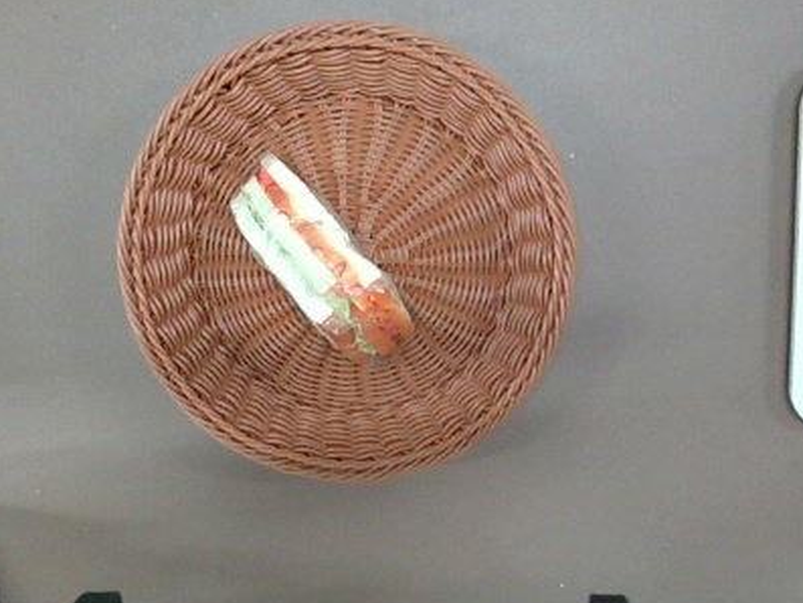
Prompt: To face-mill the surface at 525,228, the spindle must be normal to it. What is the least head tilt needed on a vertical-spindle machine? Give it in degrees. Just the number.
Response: 58

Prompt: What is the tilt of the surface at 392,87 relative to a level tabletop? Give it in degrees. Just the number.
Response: 56

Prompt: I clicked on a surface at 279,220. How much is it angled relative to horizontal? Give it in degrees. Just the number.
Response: 52

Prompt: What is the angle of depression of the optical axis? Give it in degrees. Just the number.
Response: 81

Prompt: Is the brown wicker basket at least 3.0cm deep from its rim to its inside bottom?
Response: yes

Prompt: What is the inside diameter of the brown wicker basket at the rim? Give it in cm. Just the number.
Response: 27.4

